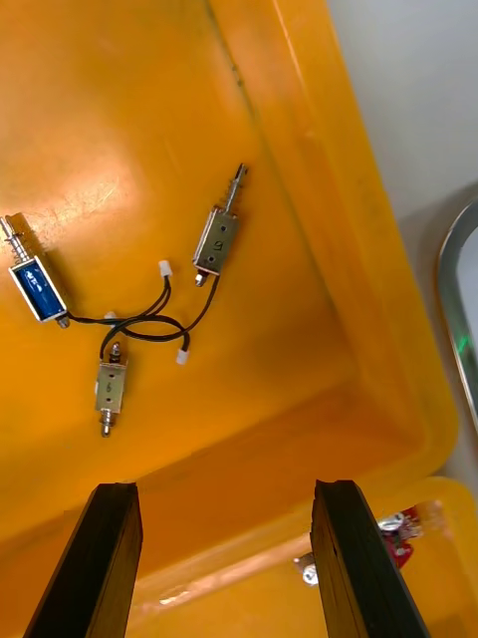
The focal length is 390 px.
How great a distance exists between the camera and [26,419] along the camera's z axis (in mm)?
226

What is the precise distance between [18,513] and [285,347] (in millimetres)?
202

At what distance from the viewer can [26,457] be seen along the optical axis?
0.771 ft

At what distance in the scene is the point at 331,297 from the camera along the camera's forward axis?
22.0 centimetres

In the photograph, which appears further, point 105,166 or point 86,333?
point 86,333

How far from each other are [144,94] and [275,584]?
33.6cm

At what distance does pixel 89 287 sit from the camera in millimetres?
204

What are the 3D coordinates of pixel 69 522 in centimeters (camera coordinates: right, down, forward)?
(-10.3, 13.7, 24.8)

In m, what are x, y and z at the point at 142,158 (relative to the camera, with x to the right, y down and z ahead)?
(-0.041, -0.072, 0.186)

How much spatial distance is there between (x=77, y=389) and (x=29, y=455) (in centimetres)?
5.5

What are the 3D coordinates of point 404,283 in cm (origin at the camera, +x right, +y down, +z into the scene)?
(6.8, -1.0, 15.1)

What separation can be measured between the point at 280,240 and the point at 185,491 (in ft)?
0.50

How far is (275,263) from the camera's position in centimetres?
21.0

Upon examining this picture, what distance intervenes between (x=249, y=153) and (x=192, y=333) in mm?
99

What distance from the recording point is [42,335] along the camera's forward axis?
0.21 m

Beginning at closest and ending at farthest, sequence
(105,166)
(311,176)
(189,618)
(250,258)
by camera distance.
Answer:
(311,176) → (105,166) → (250,258) → (189,618)

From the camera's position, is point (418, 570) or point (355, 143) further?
point (418, 570)

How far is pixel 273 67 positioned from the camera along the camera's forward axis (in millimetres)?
141

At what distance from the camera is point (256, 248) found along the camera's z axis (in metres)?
0.21

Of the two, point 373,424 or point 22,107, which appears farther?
point 373,424

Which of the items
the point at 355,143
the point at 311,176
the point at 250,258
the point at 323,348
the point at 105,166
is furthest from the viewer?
the point at 323,348

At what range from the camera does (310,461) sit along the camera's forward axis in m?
0.20

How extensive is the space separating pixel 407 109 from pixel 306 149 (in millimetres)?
82
